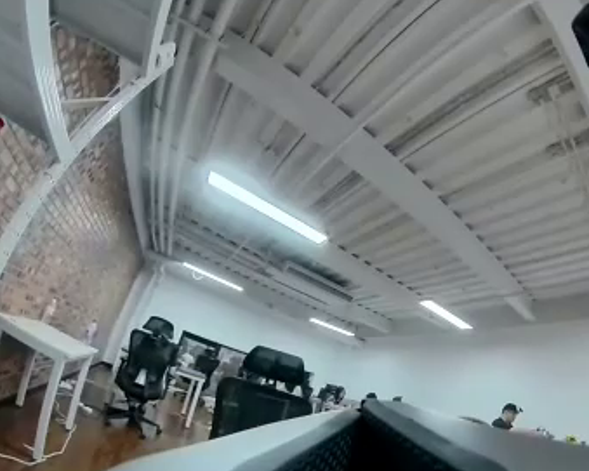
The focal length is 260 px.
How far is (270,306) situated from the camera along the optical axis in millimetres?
4618

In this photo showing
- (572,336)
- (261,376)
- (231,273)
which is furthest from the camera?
(231,273)

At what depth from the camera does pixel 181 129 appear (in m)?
2.112

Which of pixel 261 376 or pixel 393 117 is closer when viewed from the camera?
pixel 261 376

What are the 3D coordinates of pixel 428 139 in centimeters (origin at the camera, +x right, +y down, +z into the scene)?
(98.8, -77.4, 182.8)

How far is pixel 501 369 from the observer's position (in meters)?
2.832

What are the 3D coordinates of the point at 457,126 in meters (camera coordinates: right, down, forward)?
(1.134, -0.849, 1.639)

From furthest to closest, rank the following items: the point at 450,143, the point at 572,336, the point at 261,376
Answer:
the point at 572,336 > the point at 450,143 > the point at 261,376

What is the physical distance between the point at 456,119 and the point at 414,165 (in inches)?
22.08

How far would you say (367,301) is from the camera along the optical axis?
14.625ft

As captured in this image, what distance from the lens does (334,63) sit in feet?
5.503

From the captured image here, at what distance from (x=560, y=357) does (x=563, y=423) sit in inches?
37.15

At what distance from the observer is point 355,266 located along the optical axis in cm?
360.9

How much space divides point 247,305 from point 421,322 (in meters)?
3.245

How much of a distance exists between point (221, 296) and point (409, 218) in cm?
342.8

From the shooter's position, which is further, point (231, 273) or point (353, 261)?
point (231, 273)

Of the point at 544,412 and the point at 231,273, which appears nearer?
the point at 544,412

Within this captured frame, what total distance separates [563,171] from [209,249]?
457.9 cm

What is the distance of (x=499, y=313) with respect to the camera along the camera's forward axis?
3.315 metres

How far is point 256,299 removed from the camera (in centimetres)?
454.3

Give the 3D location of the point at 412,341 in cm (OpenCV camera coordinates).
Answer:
(221.3, 202.1, 438.3)

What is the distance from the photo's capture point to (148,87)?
1.961 metres

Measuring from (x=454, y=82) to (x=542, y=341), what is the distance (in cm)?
375.4
